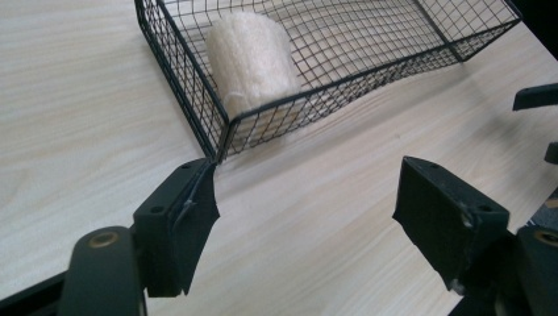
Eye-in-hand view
**Estimate the true distance between the point at (229, 107) and the point at (478, 69).**
Around 37.0 cm

**Can you tell how far the point at (478, 69) is from the camera?**
Around 38.7 cm

**What's the depth to the point at (465, 221)?**
Around 6.8 cm

**what depth is the point at (507, 16) at**
Around 46.8 cm

**From where this photo was taken, how far away is the point at (237, 229)?**
Around 21.4 cm

**which of the point at (229, 107) and the point at (182, 195) does the camera see from farther away**
The point at (229, 107)

**Work out how far the point at (386, 289) is from the camera's viewpoint.**
Around 23.3 cm

